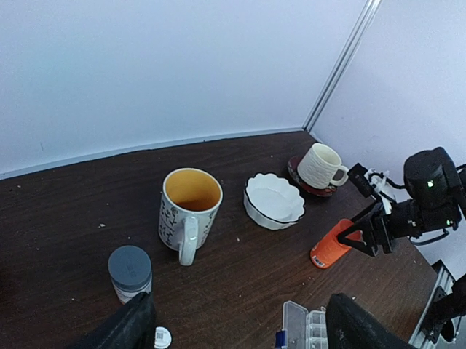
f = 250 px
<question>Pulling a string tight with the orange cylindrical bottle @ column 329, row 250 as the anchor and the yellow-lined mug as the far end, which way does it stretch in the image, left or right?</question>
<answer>Left</answer>
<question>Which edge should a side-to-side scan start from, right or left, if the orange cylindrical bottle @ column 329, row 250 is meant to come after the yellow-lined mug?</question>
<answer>Left</answer>
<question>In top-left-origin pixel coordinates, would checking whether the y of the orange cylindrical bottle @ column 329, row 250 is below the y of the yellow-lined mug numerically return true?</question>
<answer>No</answer>
